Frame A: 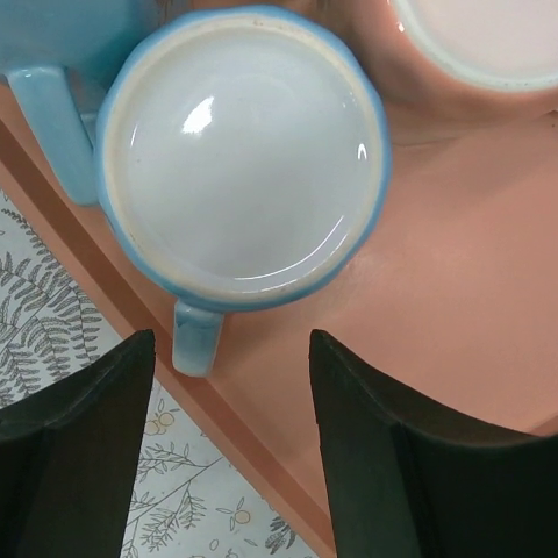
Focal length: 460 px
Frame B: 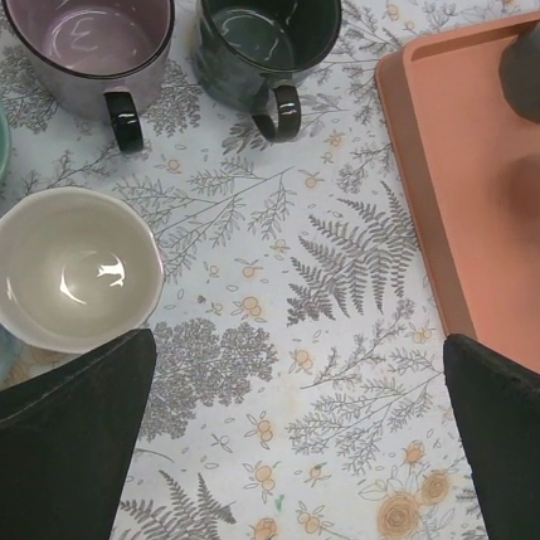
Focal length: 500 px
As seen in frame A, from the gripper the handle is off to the left.
